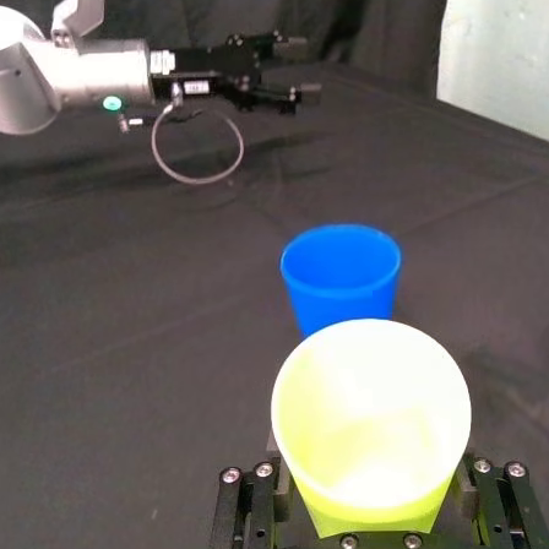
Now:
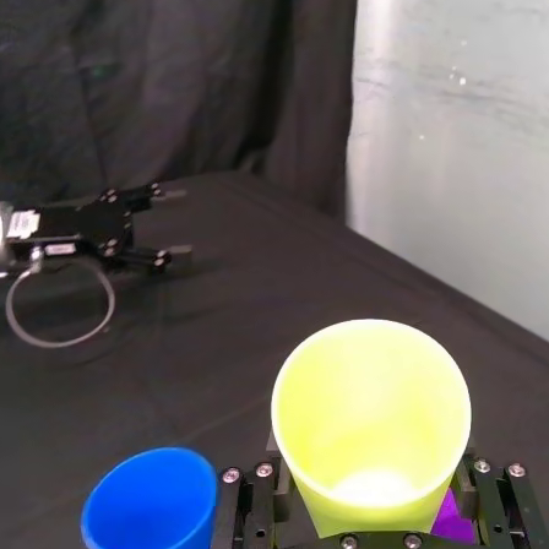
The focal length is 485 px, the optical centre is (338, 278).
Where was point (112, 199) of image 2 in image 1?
[239, 42]
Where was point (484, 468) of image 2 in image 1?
on the gripper
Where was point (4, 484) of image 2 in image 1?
[169, 290]
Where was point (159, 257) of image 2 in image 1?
[292, 93]
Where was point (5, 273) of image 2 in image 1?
[142, 120]
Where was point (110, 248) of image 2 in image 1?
[245, 83]
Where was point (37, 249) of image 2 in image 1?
[176, 85]
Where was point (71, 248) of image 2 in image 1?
[206, 86]
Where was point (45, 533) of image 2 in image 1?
[216, 323]
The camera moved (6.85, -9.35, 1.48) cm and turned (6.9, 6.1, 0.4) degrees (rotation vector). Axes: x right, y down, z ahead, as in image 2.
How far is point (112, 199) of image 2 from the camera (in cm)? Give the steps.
In image 1: (239, 42)
Lens distortion: small
Corrected for the turn = (239, 42) rotated by (-6.9, -6.1, -0.4) degrees = (189, 106)
Shift in y = 106 − 199 = -93 px
Pixels from centre = 106 − 278 = -172 px
Depth = (focal length × move down − pixels from centre × move ahead) ÷ shift = (485 × (-9.35) − (-172) × 1.48) ÷ (-93) = (-4534.75 − (-254.56)) ÷ (-93) = -4280.19 ÷ (-93) = 46.0 cm
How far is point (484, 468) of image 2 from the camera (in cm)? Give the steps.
In image 1: it moves with the camera, so can't triangulate
Estimated depth ≈ 15.5 cm
